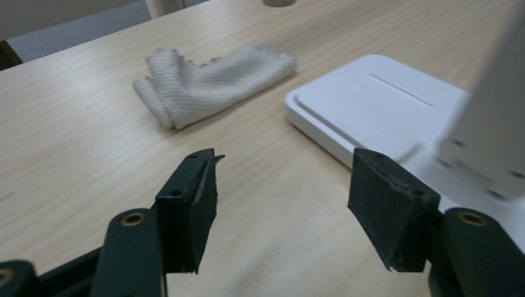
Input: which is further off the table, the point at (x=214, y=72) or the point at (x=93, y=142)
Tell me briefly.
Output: It's the point at (x=214, y=72).
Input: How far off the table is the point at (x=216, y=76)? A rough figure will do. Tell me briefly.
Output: It's 2 centimeters up.
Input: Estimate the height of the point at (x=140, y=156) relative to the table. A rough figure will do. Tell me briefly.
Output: It's 0 centimeters up.
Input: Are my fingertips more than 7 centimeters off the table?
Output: No.
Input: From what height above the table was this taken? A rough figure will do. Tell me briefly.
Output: The camera is at 15 centimeters.
